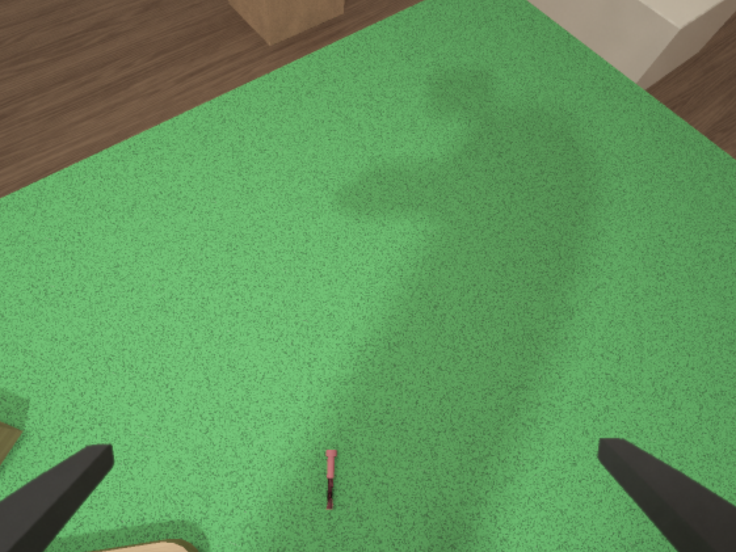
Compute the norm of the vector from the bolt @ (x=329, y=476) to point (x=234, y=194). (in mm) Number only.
295

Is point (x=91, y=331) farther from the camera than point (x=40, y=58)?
No.

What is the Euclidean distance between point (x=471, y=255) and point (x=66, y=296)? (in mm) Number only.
397

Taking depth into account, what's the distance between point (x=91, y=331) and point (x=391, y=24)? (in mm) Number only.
534

